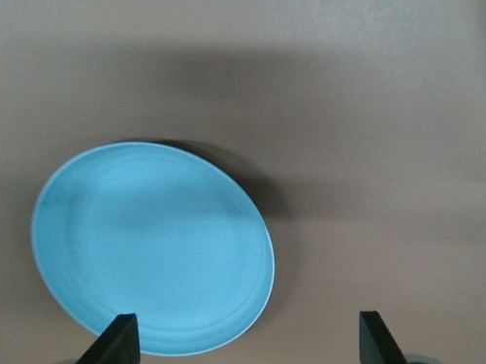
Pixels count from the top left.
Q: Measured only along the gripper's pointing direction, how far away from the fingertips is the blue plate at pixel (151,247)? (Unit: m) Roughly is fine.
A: 0.16
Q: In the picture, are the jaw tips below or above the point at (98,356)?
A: above
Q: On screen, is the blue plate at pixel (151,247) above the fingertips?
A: yes
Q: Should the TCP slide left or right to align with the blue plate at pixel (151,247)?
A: left
